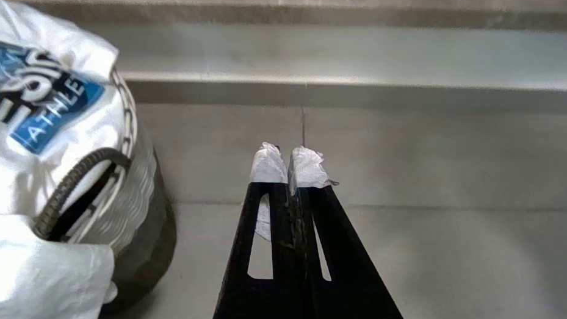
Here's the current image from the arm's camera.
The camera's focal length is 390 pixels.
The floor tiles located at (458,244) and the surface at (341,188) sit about 24 centimeters from each other.
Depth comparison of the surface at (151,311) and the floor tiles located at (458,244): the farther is the floor tiles located at (458,244).
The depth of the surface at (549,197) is 82 centimeters.
